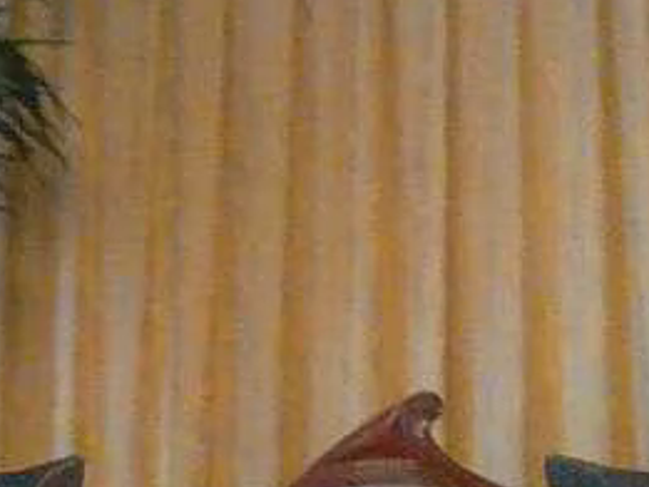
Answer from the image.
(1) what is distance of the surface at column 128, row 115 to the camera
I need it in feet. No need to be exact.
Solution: Approximately 8 ft.
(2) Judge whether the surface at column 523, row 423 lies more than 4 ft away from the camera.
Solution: Yes.
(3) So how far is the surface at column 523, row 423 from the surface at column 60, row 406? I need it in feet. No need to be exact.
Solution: Approximately 4 ft.
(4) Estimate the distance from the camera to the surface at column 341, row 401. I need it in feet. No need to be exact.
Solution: Approximately 7 ft.
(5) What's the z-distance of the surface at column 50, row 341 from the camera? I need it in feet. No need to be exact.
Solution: Approximately 8 ft.
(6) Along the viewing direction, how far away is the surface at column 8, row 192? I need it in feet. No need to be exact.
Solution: Approximately 8 ft.
